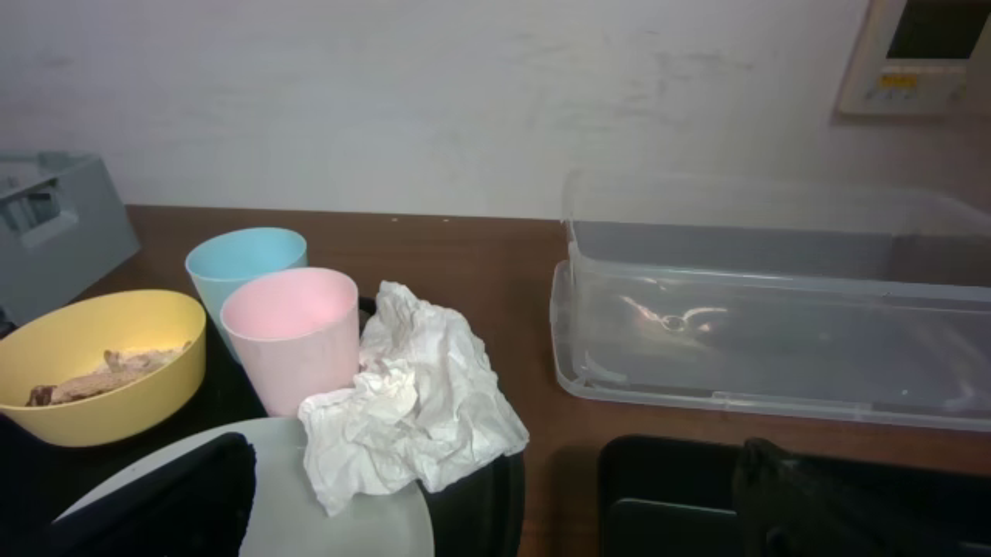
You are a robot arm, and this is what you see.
Q1. which way to nudge the arm for the napkin at <425, 423>, left or right
A1. left

Q2. Compute the x-y correction (end-effector frame, no approach) needed to point the gripper at the round black tray at <50, 474>. I need it in m. A rough figure will do.
A2. 0.25 m to the left, 0.15 m down

Q3. What forward advance puts the fingertips level with the round black tray at <50, 474> (m)? A rough figure will do.
A3. about 0.14 m

Q4. distance left right from fingers to the light-blue cup at <253, 252> (m)? A rough figure will do.
A4. 0.18 m to the left

Q5. Check whether the yellow bowl at <140, 319> sits less than 0.5 m away from the jaw tips. Write 1 for yes and 0 for no.
A5. 1

Q6. Tell me how much farther the gripper must advance to line up with the pink cup at <290, 311>. I need it in m. A rough figure will do.
A6. about 0.22 m

